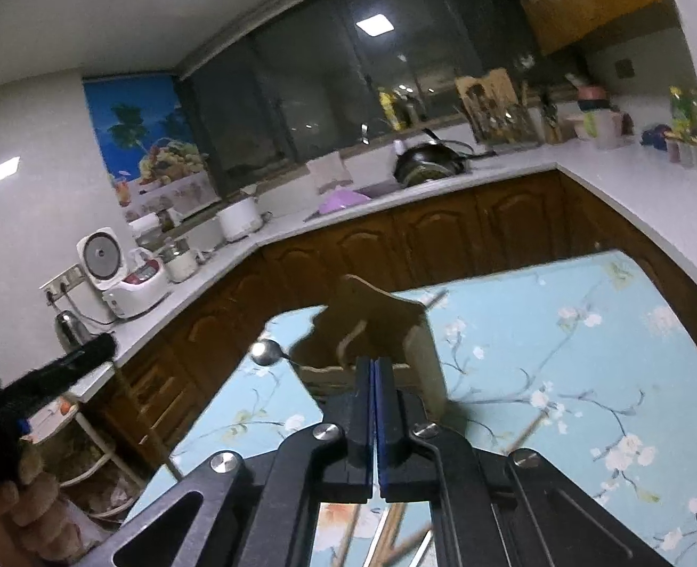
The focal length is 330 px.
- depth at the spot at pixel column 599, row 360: 28.8 centimetres
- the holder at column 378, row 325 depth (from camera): 33.6 centimetres
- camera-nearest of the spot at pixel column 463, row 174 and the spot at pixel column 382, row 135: the spot at pixel column 463, row 174
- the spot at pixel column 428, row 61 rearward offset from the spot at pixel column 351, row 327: 107.8 centimetres
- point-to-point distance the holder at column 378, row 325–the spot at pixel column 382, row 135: 157.1 centimetres
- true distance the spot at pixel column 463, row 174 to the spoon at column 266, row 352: 108.4 centimetres
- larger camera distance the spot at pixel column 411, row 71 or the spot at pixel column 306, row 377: the spot at pixel column 411, row 71
